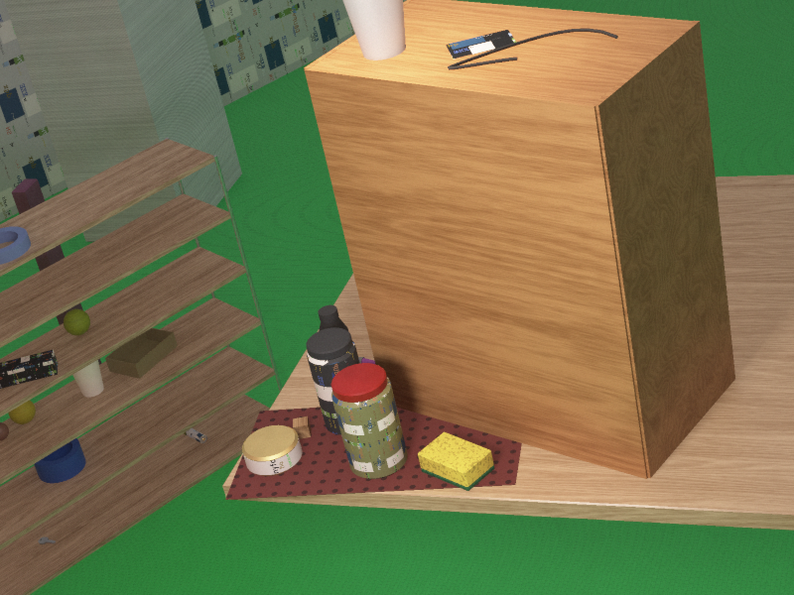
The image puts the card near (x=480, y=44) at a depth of 7 feet.
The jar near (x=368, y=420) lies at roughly 7 feet from the camera.
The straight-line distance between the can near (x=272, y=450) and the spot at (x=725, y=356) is 2 feet.
